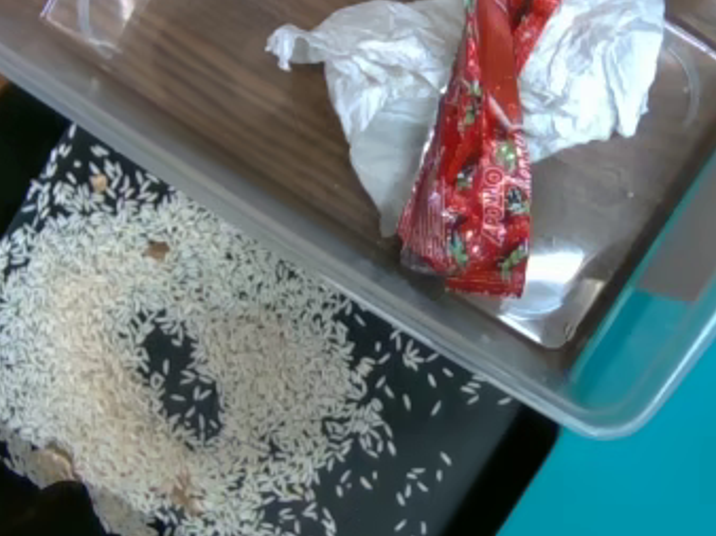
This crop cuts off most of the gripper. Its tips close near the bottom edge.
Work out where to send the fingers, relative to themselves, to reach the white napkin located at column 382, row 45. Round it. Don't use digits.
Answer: left by two centimetres, up by four centimetres, forward by twenty centimetres
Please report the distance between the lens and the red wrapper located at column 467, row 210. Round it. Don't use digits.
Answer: twenty-seven centimetres
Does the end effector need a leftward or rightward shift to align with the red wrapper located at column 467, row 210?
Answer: right
